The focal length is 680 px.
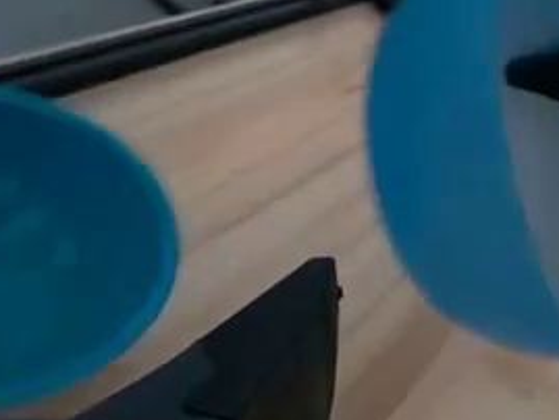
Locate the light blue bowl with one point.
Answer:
(491,152)

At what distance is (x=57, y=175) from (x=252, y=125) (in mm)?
170

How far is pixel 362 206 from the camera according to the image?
474 mm

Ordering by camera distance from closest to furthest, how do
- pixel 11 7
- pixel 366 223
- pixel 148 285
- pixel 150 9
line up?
pixel 148 285 → pixel 366 223 → pixel 11 7 → pixel 150 9

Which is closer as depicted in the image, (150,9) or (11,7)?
(11,7)

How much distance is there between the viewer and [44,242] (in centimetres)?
35.0

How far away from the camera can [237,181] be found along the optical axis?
0.447m

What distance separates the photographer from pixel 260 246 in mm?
420

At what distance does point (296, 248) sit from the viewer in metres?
0.428

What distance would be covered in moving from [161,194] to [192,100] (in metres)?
0.165

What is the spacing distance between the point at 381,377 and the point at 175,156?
7.34 inches

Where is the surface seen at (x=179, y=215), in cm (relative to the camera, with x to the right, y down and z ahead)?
(-5.6, 0.3, 41.4)

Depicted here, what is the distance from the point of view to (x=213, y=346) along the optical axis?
78 millimetres

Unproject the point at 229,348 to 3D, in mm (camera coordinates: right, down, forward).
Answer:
(-5, 15, 77)

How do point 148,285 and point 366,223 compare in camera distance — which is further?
point 366,223

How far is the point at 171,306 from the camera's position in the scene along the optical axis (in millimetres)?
373

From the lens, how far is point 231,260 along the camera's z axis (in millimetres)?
405

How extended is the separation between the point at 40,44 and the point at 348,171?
1.426 metres
